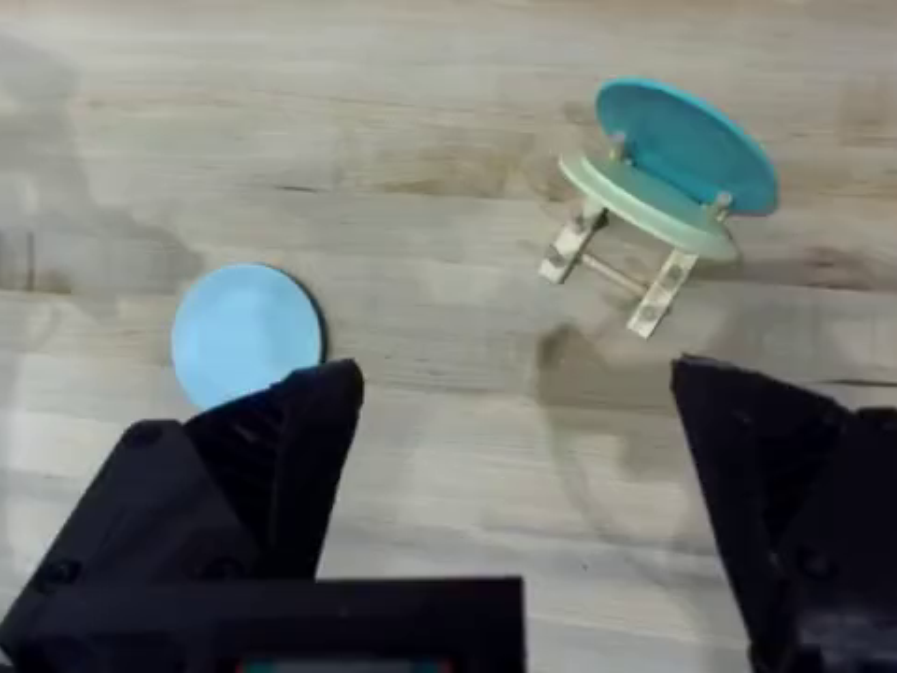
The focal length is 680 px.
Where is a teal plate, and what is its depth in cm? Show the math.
Position in the image: (688, 146)
Endpoints: (599, 97), (777, 192)
Apparent size = sqrt((777 - 599)^2 + (192 - 97)^2) = 202 px
Actual size: about 10.8 cm
Depth = focal length * actual size / apparent size = 680 * 10.8 / 202 = 36.4 cm
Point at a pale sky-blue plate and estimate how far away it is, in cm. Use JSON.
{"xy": [249, 337], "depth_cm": 49.3}
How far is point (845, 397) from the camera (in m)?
0.433
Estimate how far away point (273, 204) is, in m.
0.495
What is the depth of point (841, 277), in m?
0.433
